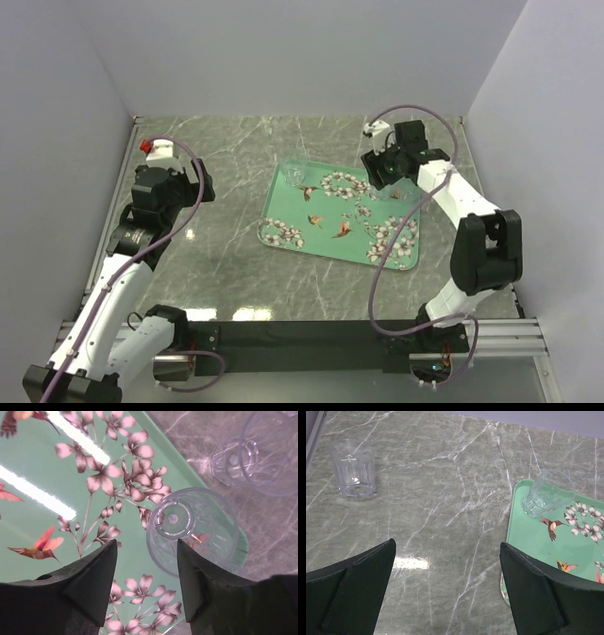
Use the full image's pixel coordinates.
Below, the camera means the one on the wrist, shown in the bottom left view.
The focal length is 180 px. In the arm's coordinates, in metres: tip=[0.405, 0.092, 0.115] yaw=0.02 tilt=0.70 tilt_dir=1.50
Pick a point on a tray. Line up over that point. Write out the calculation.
Tray: pixel (42, 471)
Where the gripper would land: (143, 522)
Gap right in the image: about -0.125 m
Gap up in the image: about 0.066 m
Image right, in the arm's axes = (cos(yaw), sin(yaw)) = (cos(0.02), sin(0.02)) = (1.000, 0.020)
Image up, in the arm's axes = (-sin(yaw), cos(yaw)) = (-0.020, 1.000)
Move = gap right * image right + gap up * image up = -0.125 * (1.000, 0.020) + 0.066 * (-0.020, 1.000) = (-0.126, 0.064) m
New position = tip + move = (0.405, 0.092) + (-0.126, 0.064) = (0.279, 0.156) m
Distance to move = sqrt((-0.126)^2 + 0.064^2) = 0.141 m
Already lined up (within 0.02 m)? 0.141 >= 0.02, so no
